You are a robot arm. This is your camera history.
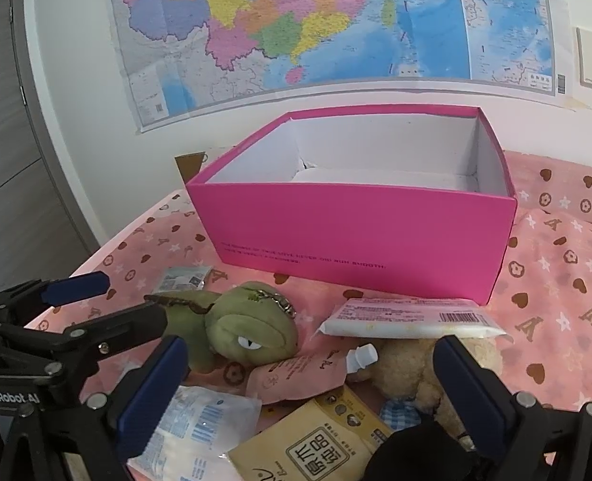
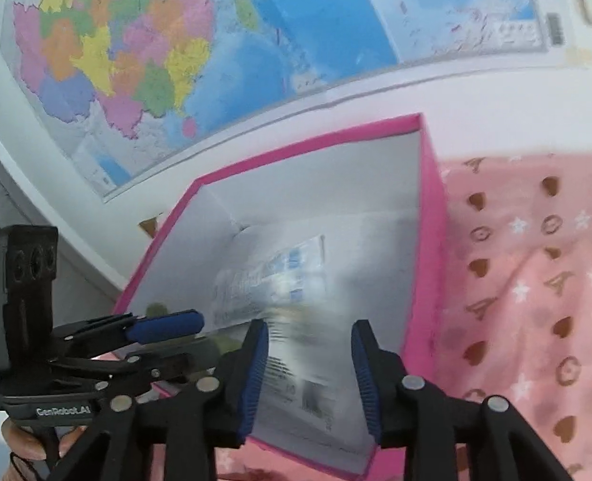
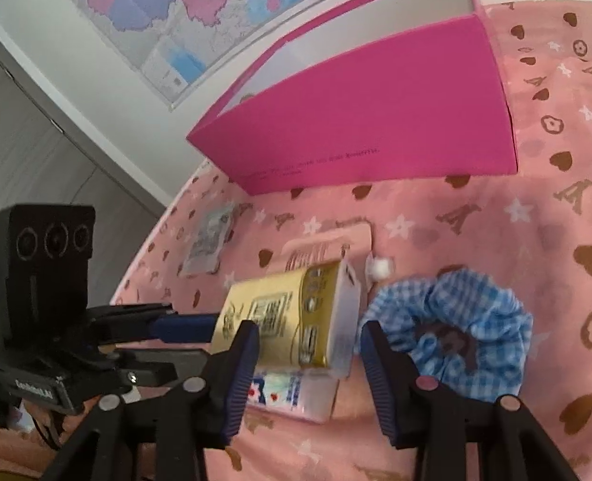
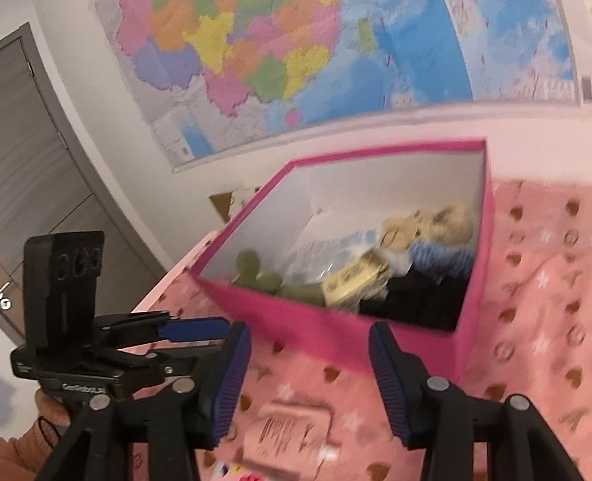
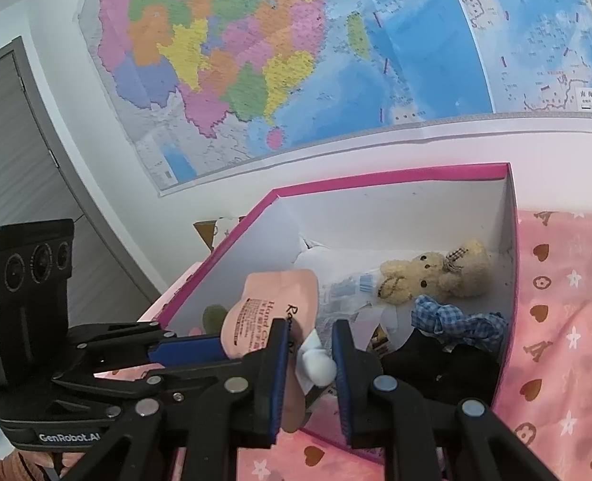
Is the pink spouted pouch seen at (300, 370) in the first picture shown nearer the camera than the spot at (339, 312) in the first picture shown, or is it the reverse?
The pink spouted pouch seen at (300, 370) in the first picture shown
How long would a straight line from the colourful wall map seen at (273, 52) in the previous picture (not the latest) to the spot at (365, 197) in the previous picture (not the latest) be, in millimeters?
About 255 millimeters
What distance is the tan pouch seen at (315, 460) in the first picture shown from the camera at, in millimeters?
About 105 millimeters
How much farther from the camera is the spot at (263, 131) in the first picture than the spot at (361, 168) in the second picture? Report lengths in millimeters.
124 millimeters
